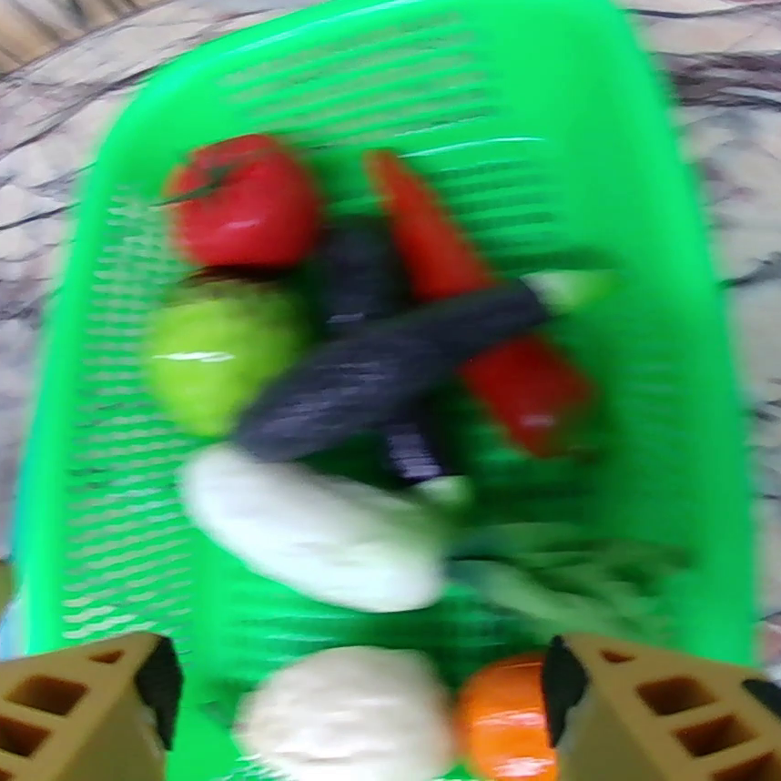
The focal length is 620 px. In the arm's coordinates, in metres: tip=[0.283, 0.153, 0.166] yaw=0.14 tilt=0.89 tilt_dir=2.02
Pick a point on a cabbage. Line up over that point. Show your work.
Cabbage: pixel (351, 713)
Going straight down, the gripper lands at: (488, 578)
Offset right in the picture: about -0.047 m
Offset up in the picture: about -0.051 m
Picture right, in the arm's axes = (cos(yaw), sin(yaw)) = (cos(0.14), sin(0.14)) = (0.990, 0.140)
Picture up, in the arm's axes = (-sin(yaw), cos(yaw)) = (-0.140, 0.990)
Move = offset right * picture right + offset up * picture up = -0.047 * (0.990, 0.140) + (-0.051) * (-0.140, 0.990) = (-0.039, -0.057) m
Goal = tip + move = (0.283, 0.153) + (-0.039, -0.057) = (0.244, 0.096) m
Length of the move = sqrt((-0.039)^2 + (-0.057)^2) = 0.069 m
Lined up to begin with (within 0.02 m)? 0.069 >= 0.02, so no
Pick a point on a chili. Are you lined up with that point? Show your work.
Chili: pixel (533, 386)
Going straight down, the gripper lands at: (488, 578)
Offset right in the picture: about 0.016 m
Offset up in the picture: about 0.068 m
Picture right, in the arm's axes = (cos(yaw), sin(yaw)) = (cos(0.14), sin(0.14)) = (0.990, 0.140)
Picture up, in the arm's axes = (-sin(yaw), cos(yaw)) = (-0.140, 0.990)
Move = offset right * picture right + offset up * picture up = 0.016 * (0.990, 0.140) + 0.068 * (-0.140, 0.990) = (0.006, 0.070) m
Goal = tip + move = (0.283, 0.153) + (0.006, 0.070) = (0.289, 0.223) m
Length of the move = sqrt(0.006^2 + 0.070^2) = 0.070 m
Lined up (within 0.02 m)? 0.070 >= 0.02, so no
